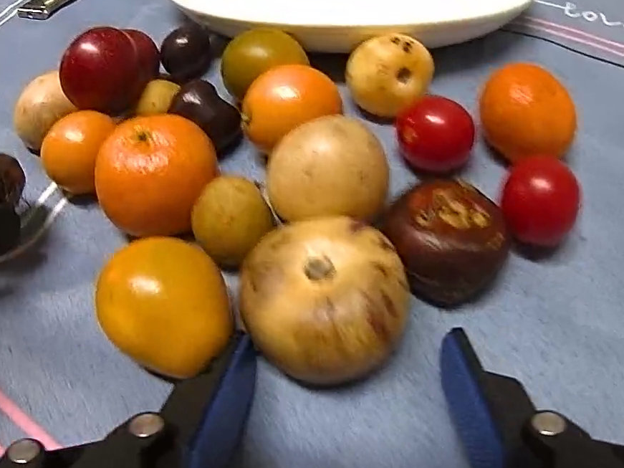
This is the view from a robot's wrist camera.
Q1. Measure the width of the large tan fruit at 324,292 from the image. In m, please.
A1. Around 0.043 m across.

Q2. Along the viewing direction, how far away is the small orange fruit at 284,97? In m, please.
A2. Approximately 0.152 m.

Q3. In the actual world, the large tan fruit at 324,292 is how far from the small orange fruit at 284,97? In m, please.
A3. Roughly 0.080 m.

